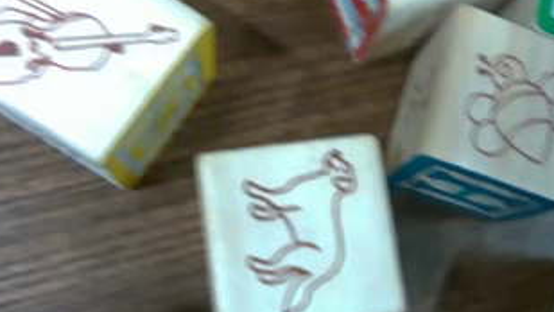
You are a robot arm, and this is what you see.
Which has more distance from the camera: the spot at pixel (171, 264) or the spot at pixel (375, 284)?
[A] the spot at pixel (171, 264)
[B] the spot at pixel (375, 284)
A
Compare the depth of the spot at pixel (60, 42) and the spot at pixel (368, 79). Which is farther?
[A] the spot at pixel (368, 79)
[B] the spot at pixel (60, 42)
A
which one is more distant the spot at pixel (359, 94) or the spot at pixel (147, 38)
[A] the spot at pixel (147, 38)
[B] the spot at pixel (359, 94)
B
Give the 3D distance separating the spot at pixel (359, 94) and the spot at pixel (60, 42).
[A] 2.5 inches
[B] 1.1 inches
A
What's the distance from my viewpoint to the spot at pixel (296, 18)?
[A] 5.4 inches
[B] 3.5 inches
A
Tell me how far it is between the spot at pixel (296, 18) and the spot at pixel (368, 79).
0.9 inches.
